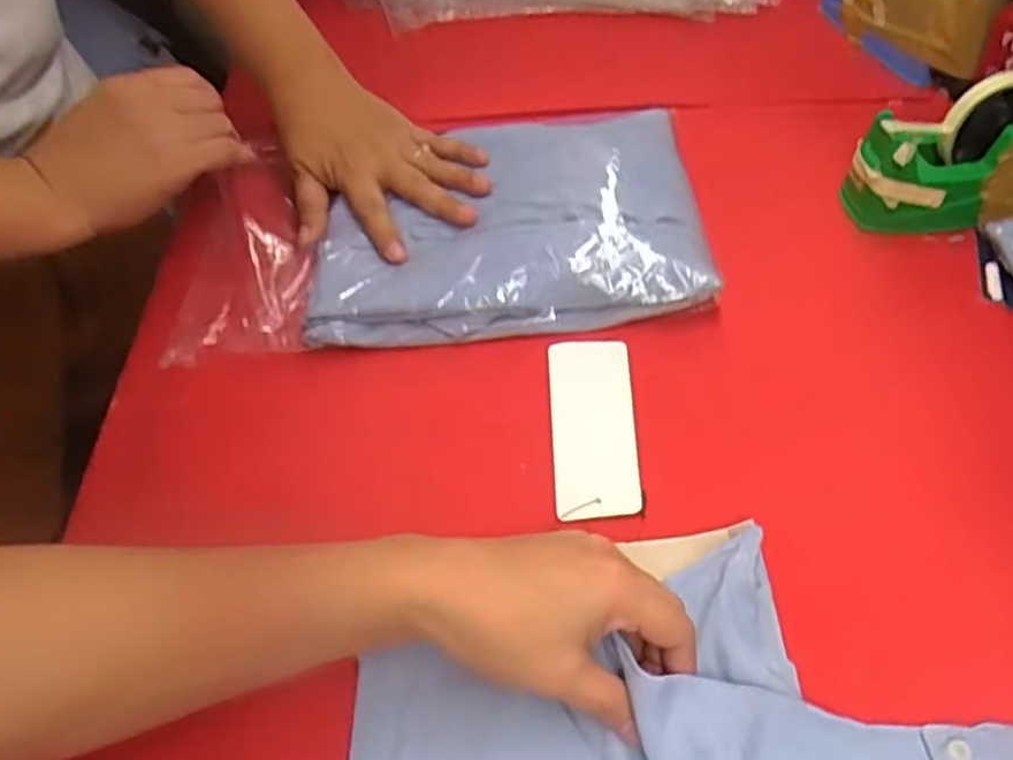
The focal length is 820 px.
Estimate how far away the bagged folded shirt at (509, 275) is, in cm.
58.8
